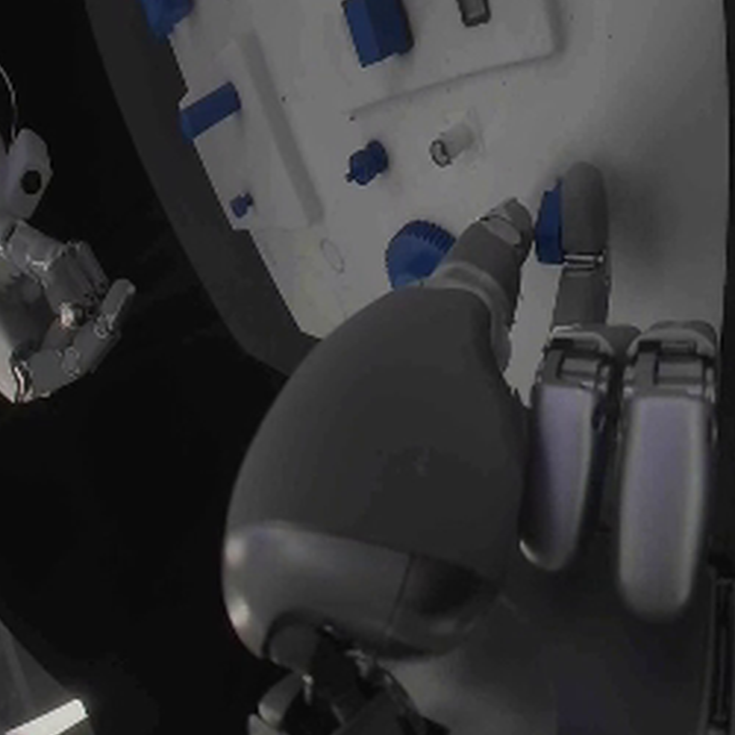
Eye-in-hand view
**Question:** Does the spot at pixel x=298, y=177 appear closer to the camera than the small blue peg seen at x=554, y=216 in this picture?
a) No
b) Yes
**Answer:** a

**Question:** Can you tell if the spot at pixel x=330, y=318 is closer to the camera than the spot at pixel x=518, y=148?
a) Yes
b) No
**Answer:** b

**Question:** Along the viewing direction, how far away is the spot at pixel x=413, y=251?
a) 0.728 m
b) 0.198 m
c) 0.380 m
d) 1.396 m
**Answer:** b

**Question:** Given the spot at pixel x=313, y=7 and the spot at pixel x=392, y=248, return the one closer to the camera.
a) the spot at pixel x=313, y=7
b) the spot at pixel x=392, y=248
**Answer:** a

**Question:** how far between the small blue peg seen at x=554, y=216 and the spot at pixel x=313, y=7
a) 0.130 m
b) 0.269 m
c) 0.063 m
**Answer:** a

